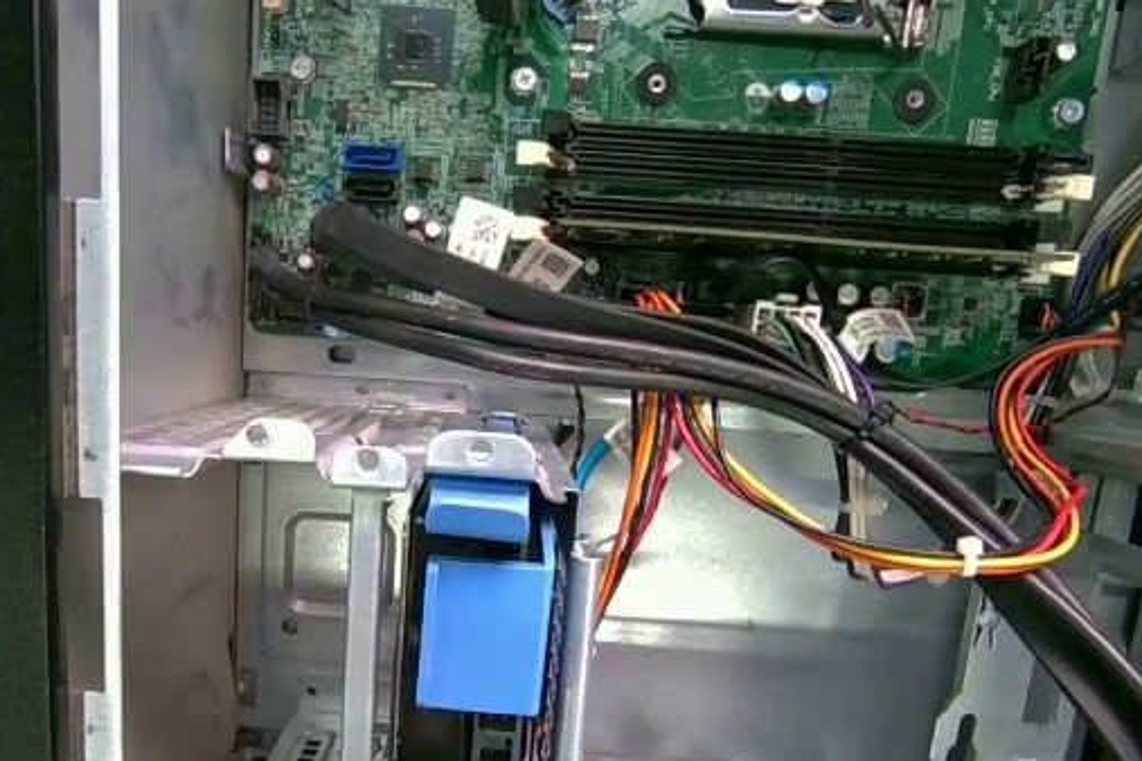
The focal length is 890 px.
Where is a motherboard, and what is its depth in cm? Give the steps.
Position in the image: (863, 120)
Endpoints: (255, 171), (1089, 171)
Apparent size = 1089 − 255 = 834 px
Real size ≈ 23.6 cm
Depth = focal length × real size / apparent size = 890 × 23.6 / 834 = 25.2 cm
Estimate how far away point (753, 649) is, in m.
0.308
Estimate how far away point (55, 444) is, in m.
0.132
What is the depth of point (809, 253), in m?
0.249
